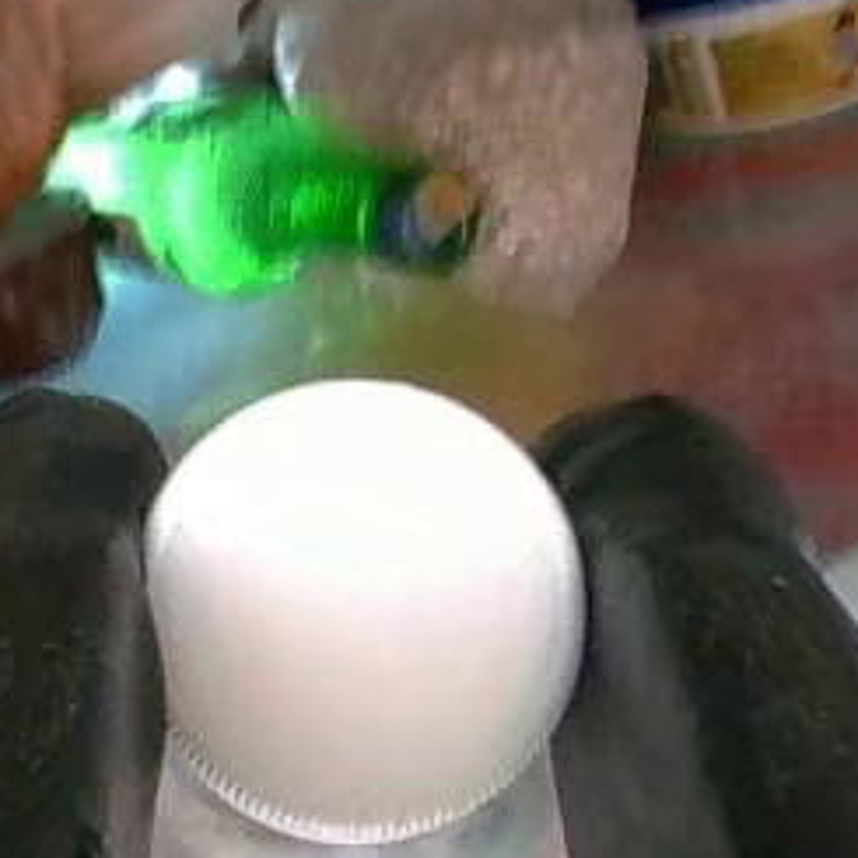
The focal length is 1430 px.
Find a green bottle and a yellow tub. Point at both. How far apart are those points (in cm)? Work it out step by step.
Green bottle: pixel (260, 190), depth ~ 43.2 cm
Yellow tub: pixel (796, 26), depth ~ 42.0 cm
Difference across the image ~ 16.5 cm
Depth difference = 43.2 - 42.0 = 1.2 cm
Distance = sqrt(difference across the image**2 + depth difference**2) = sqrt(16.5**2 + 1.2**2) = 16.5 cm
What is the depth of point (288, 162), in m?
0.426
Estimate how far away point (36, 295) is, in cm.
43.6
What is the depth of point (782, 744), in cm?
6.5
